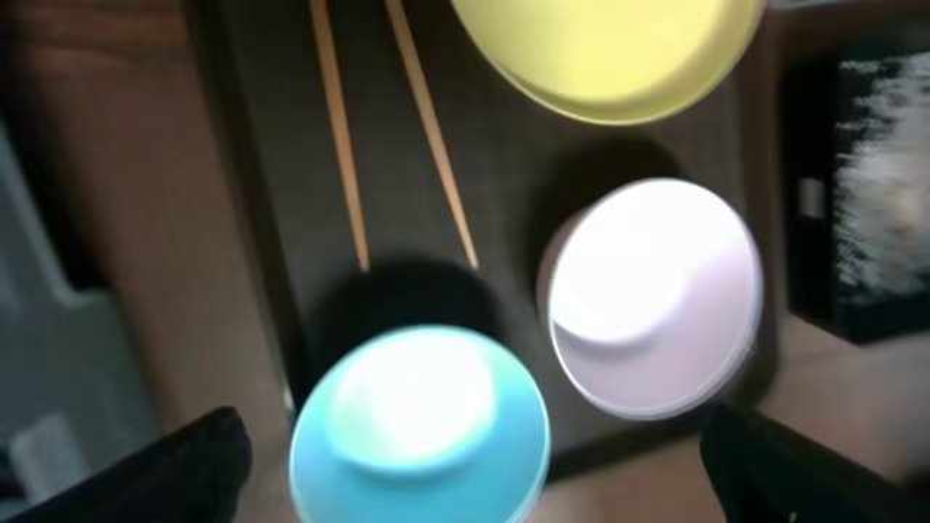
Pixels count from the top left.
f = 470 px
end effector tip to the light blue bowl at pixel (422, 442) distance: 18 centimeters.
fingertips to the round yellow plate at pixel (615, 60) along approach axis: 21 centimeters.
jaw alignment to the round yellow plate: Right 8 centimeters, up 6 centimeters.
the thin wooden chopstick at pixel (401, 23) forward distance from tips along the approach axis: 19 centimeters.
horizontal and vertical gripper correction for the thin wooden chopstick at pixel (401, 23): Left 3 centimeters, up 8 centimeters.
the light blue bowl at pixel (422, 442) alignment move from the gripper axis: Left 3 centimeters, down 13 centimeters.
